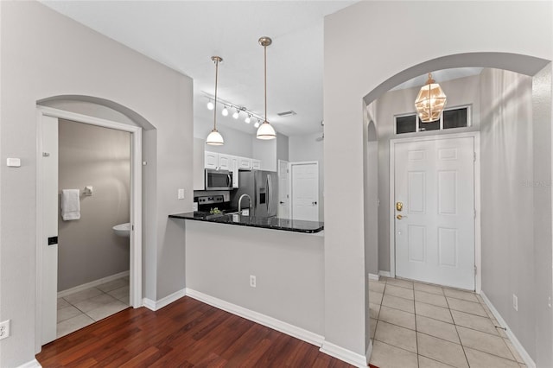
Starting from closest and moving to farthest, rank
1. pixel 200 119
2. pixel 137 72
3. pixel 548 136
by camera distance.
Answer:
pixel 548 136 < pixel 137 72 < pixel 200 119

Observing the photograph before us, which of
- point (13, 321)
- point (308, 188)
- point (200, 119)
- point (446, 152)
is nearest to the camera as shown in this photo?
point (13, 321)

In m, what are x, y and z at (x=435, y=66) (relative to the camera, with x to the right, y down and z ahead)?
(1.12, -0.83, 1.69)

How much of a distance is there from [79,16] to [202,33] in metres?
0.99

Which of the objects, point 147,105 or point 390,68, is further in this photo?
point 147,105

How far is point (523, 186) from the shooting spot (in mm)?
1970

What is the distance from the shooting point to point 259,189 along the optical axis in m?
5.32

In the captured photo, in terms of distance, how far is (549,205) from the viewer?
134cm

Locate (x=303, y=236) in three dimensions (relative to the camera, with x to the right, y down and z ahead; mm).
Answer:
(246, 473, 2188)

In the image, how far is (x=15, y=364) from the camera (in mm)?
1724

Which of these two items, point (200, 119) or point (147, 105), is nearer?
point (147, 105)

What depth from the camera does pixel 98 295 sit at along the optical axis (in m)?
3.05

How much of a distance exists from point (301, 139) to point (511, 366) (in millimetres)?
5307

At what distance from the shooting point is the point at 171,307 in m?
2.75

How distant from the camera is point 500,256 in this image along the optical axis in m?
2.42

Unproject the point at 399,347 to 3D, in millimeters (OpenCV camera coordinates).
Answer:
(1052, 1399, 2064)

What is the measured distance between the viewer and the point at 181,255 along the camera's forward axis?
9.88ft

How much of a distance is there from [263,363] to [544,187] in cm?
219

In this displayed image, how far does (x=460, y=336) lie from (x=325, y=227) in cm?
167

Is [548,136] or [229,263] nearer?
[548,136]

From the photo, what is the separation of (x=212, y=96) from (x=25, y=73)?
2193 mm

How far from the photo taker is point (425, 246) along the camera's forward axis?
347cm

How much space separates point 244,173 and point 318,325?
3.61 meters
